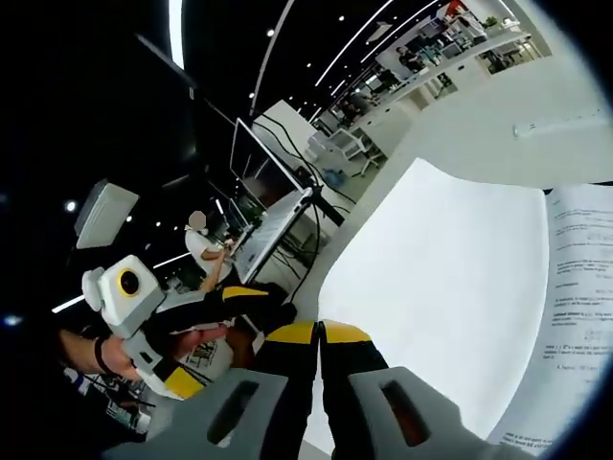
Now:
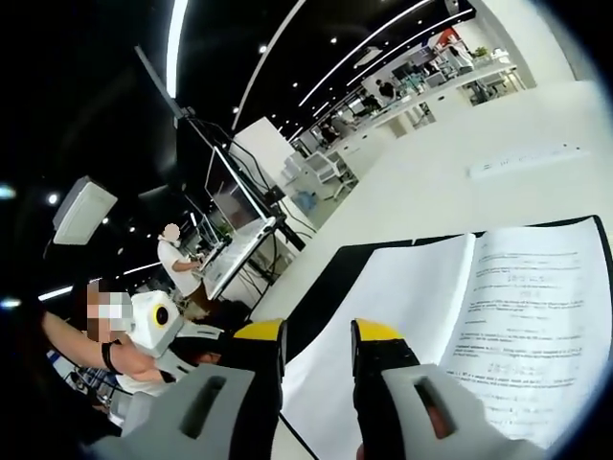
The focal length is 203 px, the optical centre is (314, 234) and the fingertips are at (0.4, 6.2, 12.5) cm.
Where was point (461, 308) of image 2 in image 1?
[549, 270]
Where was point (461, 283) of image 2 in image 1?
[543, 242]
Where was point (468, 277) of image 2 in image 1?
[548, 236]
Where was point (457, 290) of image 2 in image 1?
[541, 250]
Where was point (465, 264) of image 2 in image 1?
[542, 222]
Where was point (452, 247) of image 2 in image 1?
[523, 204]
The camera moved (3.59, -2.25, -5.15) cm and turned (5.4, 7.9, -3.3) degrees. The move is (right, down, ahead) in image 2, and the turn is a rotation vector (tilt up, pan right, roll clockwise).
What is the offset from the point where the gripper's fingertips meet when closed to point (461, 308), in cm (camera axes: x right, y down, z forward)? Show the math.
Match in image 1: (549, 270)
Lens distortion: too large to triangulate
Estimated depth: about 14.6 cm
Right of the camera: about 14.0 cm
Down from the camera: about 7.0 cm
Offset = (right, down, depth) - fingertips = (14.0, 7.0, 14.6) - (0.4, 6.2, 12.5) = (13.6, 0.8, 2.1) cm
Is that point where the fingertips would close? no
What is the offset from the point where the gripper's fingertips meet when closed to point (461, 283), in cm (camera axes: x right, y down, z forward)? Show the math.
Match in image 1: (543, 242)
Lens distortion: too large to triangulate
Estimated depth: about 16.6 cm
Right of the camera: about 15.3 cm
Down from the camera: about 5.1 cm
Offset = (right, down, depth) - fingertips = (15.3, 5.1, 16.6) - (0.4, 6.2, 12.5) = (14.9, -1.1, 4.1) cm
Is that point where the fingertips would close? no
